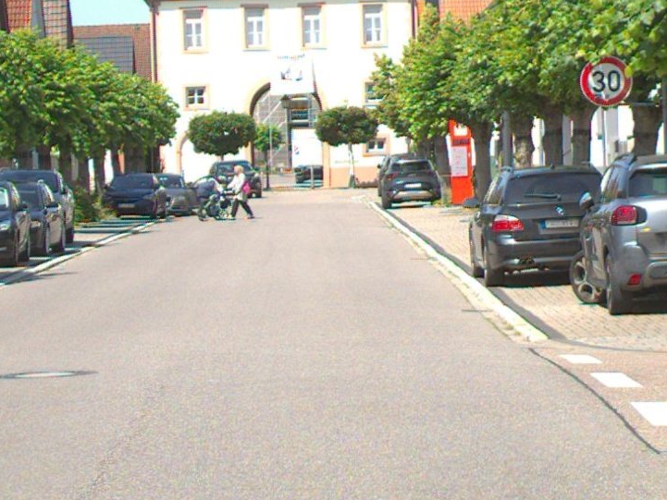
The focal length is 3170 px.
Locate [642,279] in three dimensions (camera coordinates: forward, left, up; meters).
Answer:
(31.68, -3.10, -0.29)

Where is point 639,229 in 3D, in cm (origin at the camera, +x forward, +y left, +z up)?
(3208, -310, 20)

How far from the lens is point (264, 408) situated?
1956cm

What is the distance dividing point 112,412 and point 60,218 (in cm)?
3936

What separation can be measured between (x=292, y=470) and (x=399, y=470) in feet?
1.75

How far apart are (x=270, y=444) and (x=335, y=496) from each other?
243cm

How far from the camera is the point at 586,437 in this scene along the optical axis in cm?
1746

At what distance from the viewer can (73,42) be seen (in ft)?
255

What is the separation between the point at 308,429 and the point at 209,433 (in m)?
0.57

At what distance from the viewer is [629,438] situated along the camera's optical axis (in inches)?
692

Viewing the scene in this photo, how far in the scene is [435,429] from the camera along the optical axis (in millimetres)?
18028

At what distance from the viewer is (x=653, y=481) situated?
611 inches

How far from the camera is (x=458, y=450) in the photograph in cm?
1688

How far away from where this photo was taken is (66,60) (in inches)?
2598

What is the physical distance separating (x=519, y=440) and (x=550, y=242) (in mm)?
21794

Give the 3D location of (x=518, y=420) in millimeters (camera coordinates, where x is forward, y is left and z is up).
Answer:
(18642, -1089, -995)

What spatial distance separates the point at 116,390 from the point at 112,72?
189 ft

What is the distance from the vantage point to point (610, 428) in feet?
60.0
